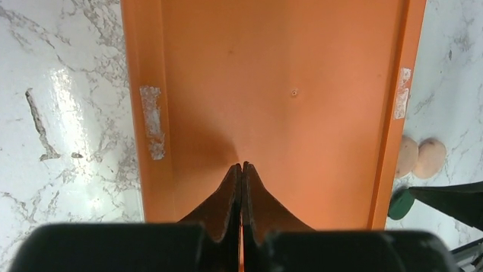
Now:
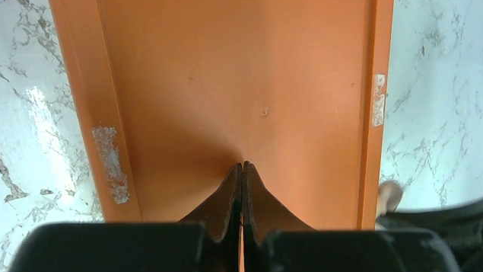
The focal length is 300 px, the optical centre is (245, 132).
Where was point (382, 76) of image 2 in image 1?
[409, 70]
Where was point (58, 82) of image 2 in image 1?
[97, 53]
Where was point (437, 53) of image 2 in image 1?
[465, 59]
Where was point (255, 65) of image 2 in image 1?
[290, 45]
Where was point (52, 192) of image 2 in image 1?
[82, 156]
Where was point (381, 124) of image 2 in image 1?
[402, 118]
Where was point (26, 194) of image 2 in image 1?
[59, 155]
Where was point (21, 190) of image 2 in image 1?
[55, 151]
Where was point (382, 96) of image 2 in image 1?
[406, 90]
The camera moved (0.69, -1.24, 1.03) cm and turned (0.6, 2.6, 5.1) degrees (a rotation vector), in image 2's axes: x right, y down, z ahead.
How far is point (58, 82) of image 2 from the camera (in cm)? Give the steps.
In image 1: (97, 53)
Lens distortion: small
Without the rotation = (97, 53) rotated by (-0.6, -2.6, -5.1) degrees = (74, 69)
Shift in x = 74 - 58 = 16 px
Pixels from centre = 74 - 245 = -171 px
Depth = (focal length · move right - pixels from centre · move ahead) / shift = (300 · 0.69 - (-171) · 1.03) / 16 = (207 - (-176.13)) / 16 = 383.13 / 16 = 23.9 cm
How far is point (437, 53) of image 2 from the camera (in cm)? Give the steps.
In image 1: (465, 59)
Lens distortion: small
Without the rotation = (465, 59) rotated by (-0.6, -2.6, -5.1) degrees = (437, 46)
Shift in y = 46 - 53 = -7 px, too small to triangulate
Estimated depth ≈ 41.1 cm
